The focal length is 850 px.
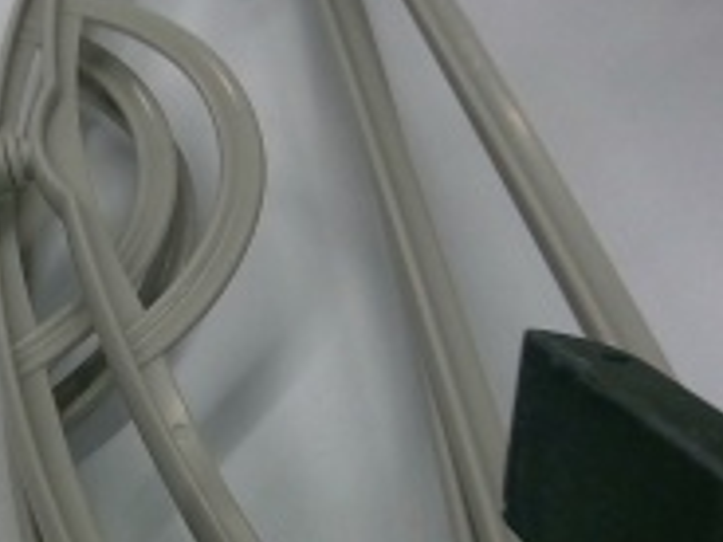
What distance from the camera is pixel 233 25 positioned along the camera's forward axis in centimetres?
27.8

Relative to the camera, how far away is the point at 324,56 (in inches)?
10.71

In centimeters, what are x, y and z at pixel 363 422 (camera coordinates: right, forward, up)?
(0.0, 18.9, -3.3)

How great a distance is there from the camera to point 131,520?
0.167 metres

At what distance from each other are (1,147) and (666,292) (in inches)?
6.31

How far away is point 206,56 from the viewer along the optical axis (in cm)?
21.4

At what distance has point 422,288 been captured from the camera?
20.7 centimetres

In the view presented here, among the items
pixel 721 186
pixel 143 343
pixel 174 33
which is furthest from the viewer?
pixel 721 186

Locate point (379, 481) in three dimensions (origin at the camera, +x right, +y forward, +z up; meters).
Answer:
(0.003, 0.181, -0.044)

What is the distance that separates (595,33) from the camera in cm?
28.8

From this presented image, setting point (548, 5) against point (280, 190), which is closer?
point (280, 190)

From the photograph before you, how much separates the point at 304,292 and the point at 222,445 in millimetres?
47

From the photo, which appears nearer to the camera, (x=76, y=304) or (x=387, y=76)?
(x=76, y=304)

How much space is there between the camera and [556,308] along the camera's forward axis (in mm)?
216

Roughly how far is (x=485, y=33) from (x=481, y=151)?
2.14 inches

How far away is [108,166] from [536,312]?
118mm

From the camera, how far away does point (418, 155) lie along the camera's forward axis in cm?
24.7

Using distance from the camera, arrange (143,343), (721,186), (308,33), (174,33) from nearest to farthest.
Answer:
(143,343)
(174,33)
(721,186)
(308,33)

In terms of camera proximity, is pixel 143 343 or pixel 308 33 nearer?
pixel 143 343

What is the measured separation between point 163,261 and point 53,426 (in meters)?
0.053

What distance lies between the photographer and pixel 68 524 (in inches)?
5.89

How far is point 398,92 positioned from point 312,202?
0.053 metres

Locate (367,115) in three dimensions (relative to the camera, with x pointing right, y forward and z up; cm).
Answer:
(0.0, 24.4, 4.3)
